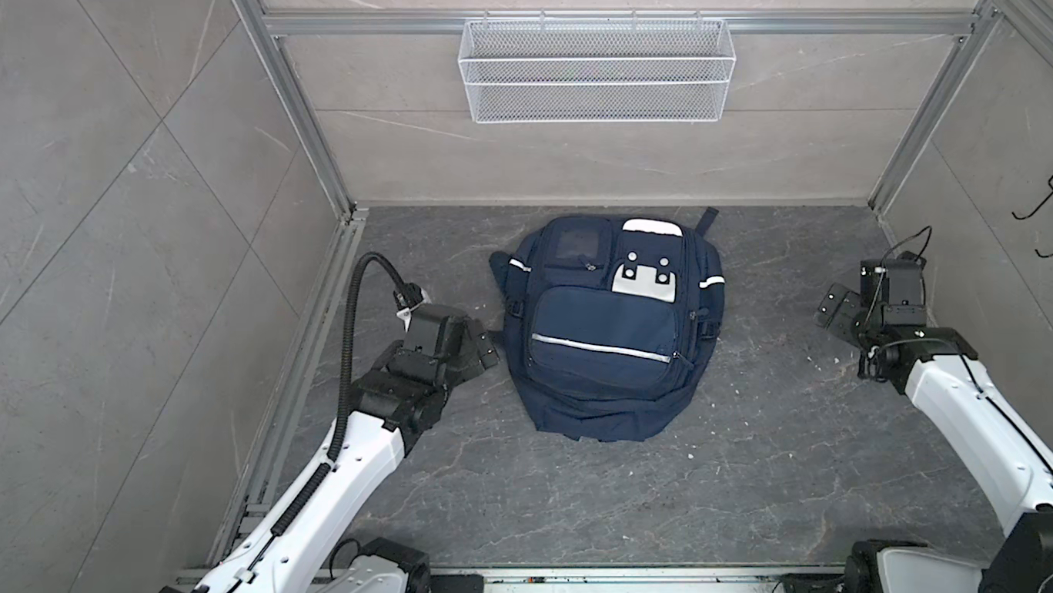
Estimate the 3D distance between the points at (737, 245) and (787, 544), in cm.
57.0
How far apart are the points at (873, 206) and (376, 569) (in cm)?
117.6
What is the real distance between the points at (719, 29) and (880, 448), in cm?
72.8
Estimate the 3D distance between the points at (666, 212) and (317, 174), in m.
0.737
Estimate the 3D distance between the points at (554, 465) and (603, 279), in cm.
32.2
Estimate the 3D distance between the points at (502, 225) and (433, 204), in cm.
16.8
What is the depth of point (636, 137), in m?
1.115
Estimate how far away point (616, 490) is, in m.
0.850
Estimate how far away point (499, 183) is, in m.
1.280
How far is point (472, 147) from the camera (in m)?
1.151
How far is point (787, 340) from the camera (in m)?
1.022
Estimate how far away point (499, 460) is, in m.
0.883
